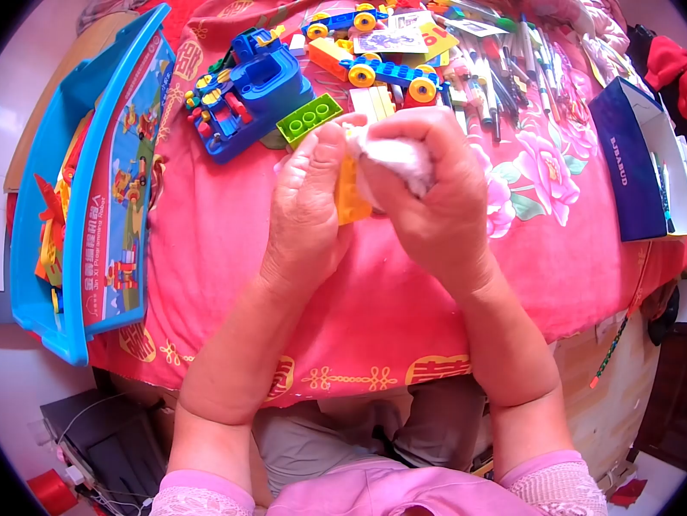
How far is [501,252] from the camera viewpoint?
0.23 metres

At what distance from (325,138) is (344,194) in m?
0.04

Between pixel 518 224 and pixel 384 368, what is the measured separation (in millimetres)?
199

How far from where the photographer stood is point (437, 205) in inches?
5.37

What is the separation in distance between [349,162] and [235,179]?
15.6 centimetres

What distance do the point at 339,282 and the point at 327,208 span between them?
9.3cm

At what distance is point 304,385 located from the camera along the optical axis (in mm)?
245

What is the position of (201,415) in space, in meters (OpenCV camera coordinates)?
(-0.135, 0.149, 0.191)

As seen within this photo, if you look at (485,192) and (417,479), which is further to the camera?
(417,479)

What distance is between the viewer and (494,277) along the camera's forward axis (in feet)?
0.54

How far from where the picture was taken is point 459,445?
0.28m

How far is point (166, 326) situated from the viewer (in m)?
0.24

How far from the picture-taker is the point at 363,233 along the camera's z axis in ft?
0.77

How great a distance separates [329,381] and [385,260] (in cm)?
13.4

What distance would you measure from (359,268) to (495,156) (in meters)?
0.20

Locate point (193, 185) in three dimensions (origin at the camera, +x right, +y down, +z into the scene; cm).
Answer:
(-16.9, -8.0, 25.3)

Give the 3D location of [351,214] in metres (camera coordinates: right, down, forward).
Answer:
(0.006, -0.029, 0.175)

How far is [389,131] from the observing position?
132 mm

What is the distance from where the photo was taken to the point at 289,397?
0.27 m
